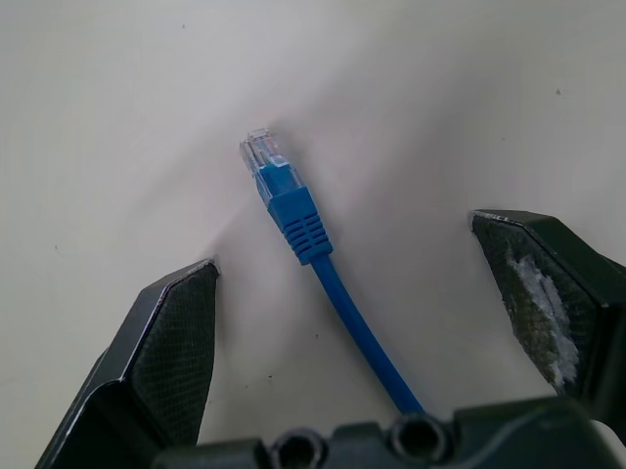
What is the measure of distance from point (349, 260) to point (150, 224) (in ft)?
0.188

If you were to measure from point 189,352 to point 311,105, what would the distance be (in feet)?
0.248

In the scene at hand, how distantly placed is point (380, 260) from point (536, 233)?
39 millimetres

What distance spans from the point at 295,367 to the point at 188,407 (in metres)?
0.032

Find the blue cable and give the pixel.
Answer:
(315, 245)

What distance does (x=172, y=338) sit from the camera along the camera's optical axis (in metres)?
0.074

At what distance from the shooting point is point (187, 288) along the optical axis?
8.3cm

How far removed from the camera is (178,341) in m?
0.075

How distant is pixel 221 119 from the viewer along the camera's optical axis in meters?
0.114

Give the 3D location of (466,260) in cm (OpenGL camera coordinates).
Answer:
(4.1, -0.7, -10.1)

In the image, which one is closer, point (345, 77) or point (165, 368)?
point (165, 368)

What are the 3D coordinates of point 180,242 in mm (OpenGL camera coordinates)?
(-36, -2, -108)

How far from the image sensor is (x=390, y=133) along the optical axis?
0.110 m

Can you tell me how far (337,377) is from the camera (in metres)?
0.098

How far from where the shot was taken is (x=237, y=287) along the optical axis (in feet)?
0.344

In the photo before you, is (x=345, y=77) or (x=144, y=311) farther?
(x=345, y=77)

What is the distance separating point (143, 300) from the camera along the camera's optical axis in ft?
0.243
